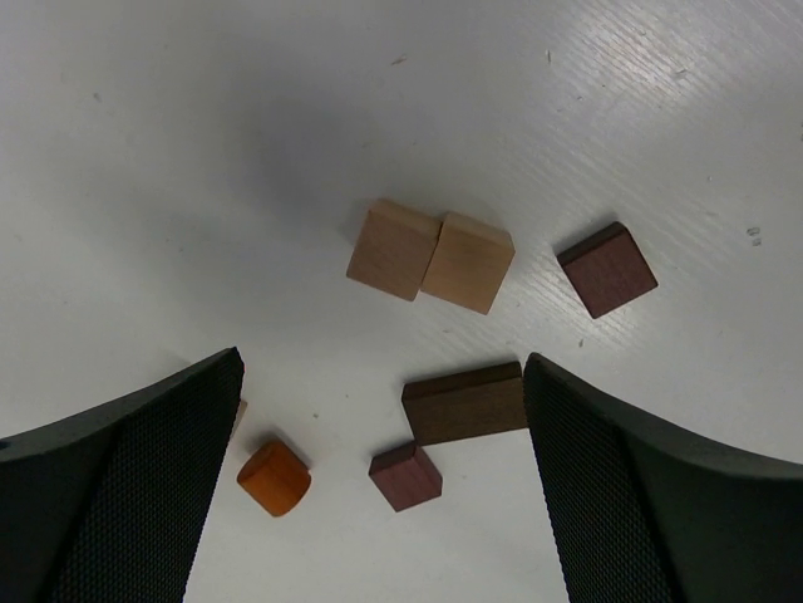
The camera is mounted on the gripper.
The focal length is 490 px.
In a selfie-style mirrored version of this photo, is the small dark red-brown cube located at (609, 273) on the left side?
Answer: yes
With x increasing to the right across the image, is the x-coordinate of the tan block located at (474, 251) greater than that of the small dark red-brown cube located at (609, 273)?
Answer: no
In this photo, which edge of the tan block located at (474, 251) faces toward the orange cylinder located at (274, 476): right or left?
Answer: left
